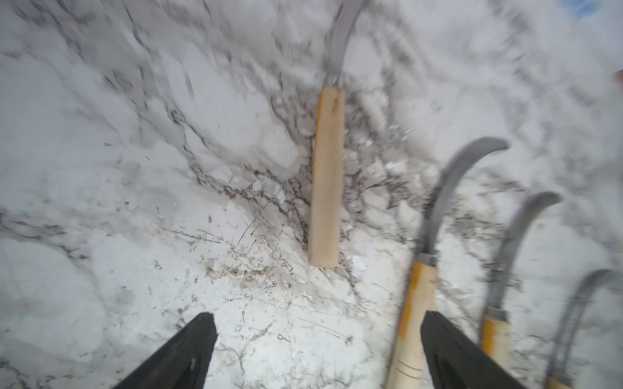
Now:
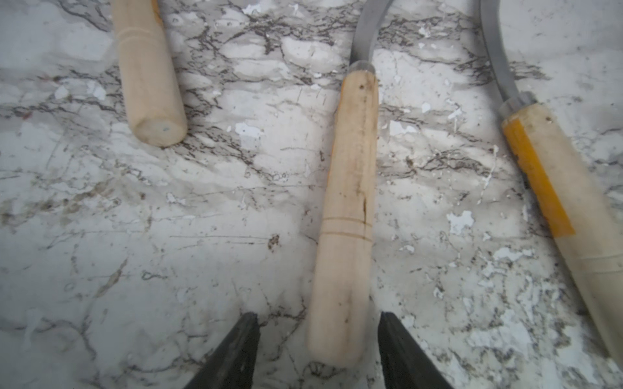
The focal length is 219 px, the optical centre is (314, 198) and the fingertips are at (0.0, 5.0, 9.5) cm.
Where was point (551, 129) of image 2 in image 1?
[504, 341]
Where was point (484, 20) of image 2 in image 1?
[514, 237]
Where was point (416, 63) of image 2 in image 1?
[463, 252]
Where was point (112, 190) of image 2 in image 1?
[273, 274]
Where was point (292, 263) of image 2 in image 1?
[354, 355]
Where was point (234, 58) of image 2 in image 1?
[368, 204]
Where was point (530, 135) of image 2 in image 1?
[494, 336]
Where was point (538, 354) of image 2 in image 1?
out of view
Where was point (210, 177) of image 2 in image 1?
[329, 287]
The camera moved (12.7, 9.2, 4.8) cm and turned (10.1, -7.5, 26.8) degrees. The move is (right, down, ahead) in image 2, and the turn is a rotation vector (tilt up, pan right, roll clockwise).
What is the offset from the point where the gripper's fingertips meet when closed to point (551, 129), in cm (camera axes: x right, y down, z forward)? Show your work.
Same point in image 1: (504, 341)
Lens distortion: small, but non-square pixels can throw off triangulation
Depth by eye ≈ 11.6 cm
Right of the camera ≈ 12.6 cm
Down from the camera ≈ -3.4 cm
From the fingertips = (right, down, depth) − fingertips = (12.6, -3.4, 11.6) − (0.0, 5.0, 9.5) = (12.6, -8.4, 2.1) cm
If I closed now, would that point be between the fingertips? no
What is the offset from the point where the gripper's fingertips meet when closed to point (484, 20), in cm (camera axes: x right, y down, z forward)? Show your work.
Same point in image 1: (514, 237)
Lens distortion: small, but non-square pixels can throw off triangulation
Depth by eye ≈ 14.9 cm
Right of the camera ≈ 11.5 cm
Down from the camera ≈ -11.4 cm
From the fingertips = (right, down, depth) − fingertips = (11.5, -11.4, 14.9) − (0.0, 5.0, 9.5) = (11.5, -16.4, 5.4) cm
If I closed now, would that point be between the fingertips? no
